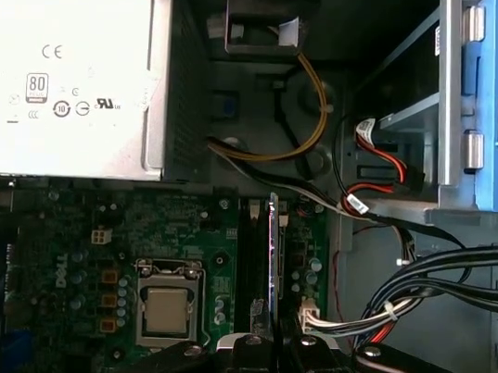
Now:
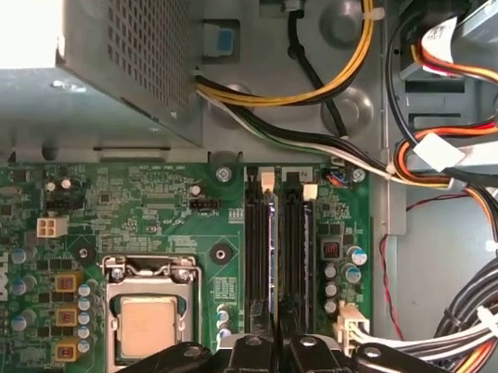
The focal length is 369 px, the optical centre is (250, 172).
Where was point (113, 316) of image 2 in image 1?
[142, 301]
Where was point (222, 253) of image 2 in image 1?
[220, 259]
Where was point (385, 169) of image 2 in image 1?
[336, 206]
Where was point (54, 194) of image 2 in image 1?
[102, 213]
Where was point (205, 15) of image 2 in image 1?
[215, 87]
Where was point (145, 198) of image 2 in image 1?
[167, 218]
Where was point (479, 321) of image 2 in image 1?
[385, 310]
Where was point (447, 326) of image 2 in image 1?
[367, 313]
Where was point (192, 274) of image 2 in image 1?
[199, 274]
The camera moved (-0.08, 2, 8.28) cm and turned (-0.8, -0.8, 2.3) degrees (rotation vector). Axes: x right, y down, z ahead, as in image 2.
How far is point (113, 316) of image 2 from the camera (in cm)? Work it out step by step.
In image 1: (142, 301)
Lens distortion: small
With the camera's turn undone = (142, 301) rotated by (0.8, 0.8, -2.3) degrees = (153, 299)
Parallax in x = 153 − 113 = 40 px
Pixels from centre = 153 − 250 = -97 px
Depth = (focal length × move right − pixels from centre × move ahead) ÷ parallax = (369 × (-0.08) − (-97) × 8.28) ÷ 40 = (-29.52 − (-803.16)) ÷ 40 = 773.64 ÷ 40 = 19.3 cm
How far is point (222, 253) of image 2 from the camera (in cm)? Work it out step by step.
In image 1: (220, 259)
Lens distortion: small
With the camera's turn undone = (220, 259) rotated by (0.8, 0.8, -2.3) degrees = (229, 255)
Parallax in x = 229 − 222 = 7 px, too small to triangulate
Estimated depth ≈ 19.7 cm
